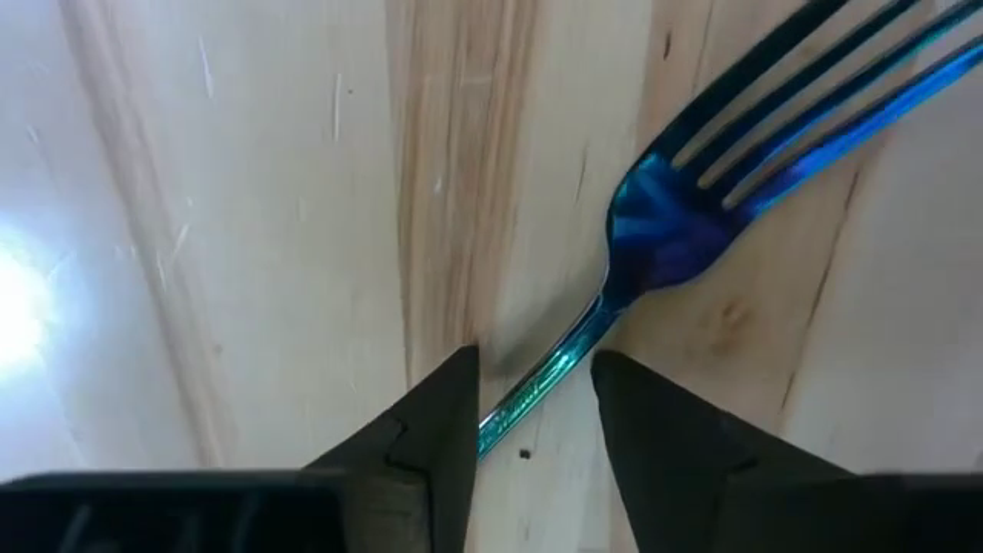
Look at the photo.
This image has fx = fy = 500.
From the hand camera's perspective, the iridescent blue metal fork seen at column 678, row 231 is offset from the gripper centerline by 3 cm up.
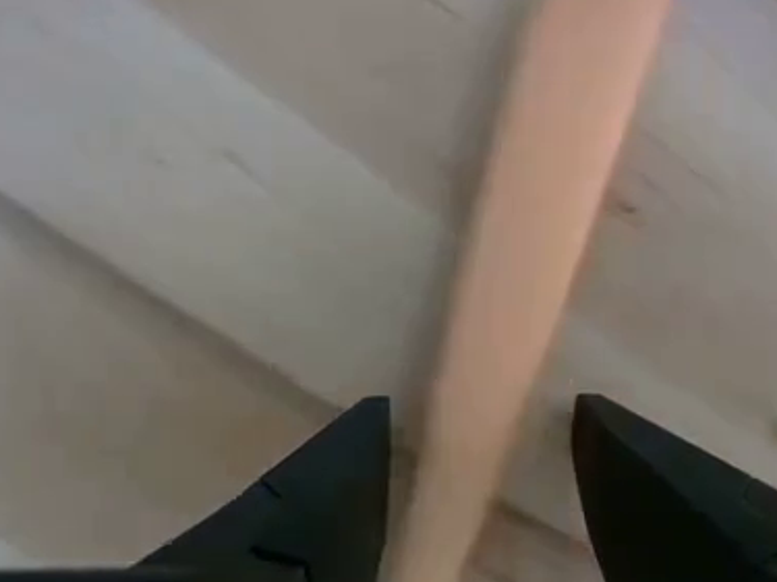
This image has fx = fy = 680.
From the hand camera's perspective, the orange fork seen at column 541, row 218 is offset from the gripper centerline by 3 cm up.
